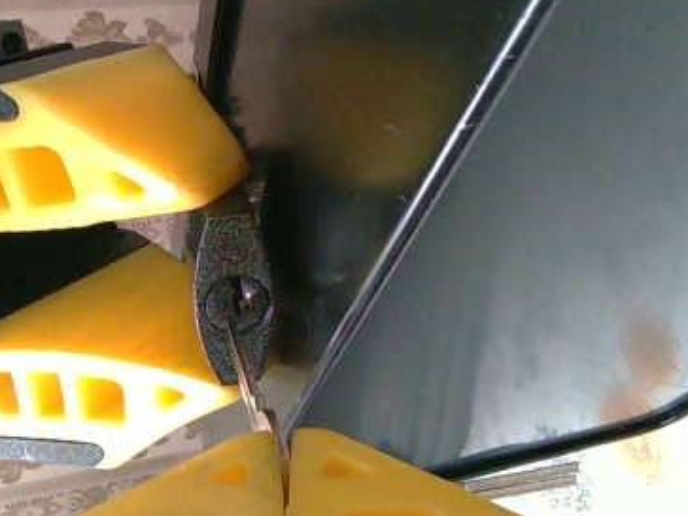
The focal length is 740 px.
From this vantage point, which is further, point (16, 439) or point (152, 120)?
point (16, 439)

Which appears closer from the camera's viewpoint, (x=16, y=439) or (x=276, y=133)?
(x=276, y=133)

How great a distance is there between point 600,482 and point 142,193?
289mm

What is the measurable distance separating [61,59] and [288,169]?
0.049 m

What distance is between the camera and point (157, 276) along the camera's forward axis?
0.162 metres

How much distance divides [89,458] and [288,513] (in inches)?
3.32

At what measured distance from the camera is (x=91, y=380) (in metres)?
0.138

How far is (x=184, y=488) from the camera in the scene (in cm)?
7.7

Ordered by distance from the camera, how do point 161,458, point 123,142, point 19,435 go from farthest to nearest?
point 161,458, point 19,435, point 123,142

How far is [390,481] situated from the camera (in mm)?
79

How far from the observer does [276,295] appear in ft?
0.451

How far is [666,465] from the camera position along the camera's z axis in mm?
306

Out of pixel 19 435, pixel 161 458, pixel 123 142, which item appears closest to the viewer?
pixel 123 142

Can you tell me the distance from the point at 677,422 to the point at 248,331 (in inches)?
8.98

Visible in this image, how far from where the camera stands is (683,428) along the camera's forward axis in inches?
11.56

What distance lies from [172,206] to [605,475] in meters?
0.283

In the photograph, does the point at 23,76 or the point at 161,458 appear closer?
the point at 23,76

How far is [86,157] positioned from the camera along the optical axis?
0.379 ft

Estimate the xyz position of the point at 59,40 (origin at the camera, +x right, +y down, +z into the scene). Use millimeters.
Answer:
(-302, -231, 743)

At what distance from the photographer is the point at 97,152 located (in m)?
0.114

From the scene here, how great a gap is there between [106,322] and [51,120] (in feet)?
0.151

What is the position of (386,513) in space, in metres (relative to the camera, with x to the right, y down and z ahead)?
(0.004, 0.025, 0.075)

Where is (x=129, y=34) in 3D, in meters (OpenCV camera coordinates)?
(-0.234, -0.243, 0.770)
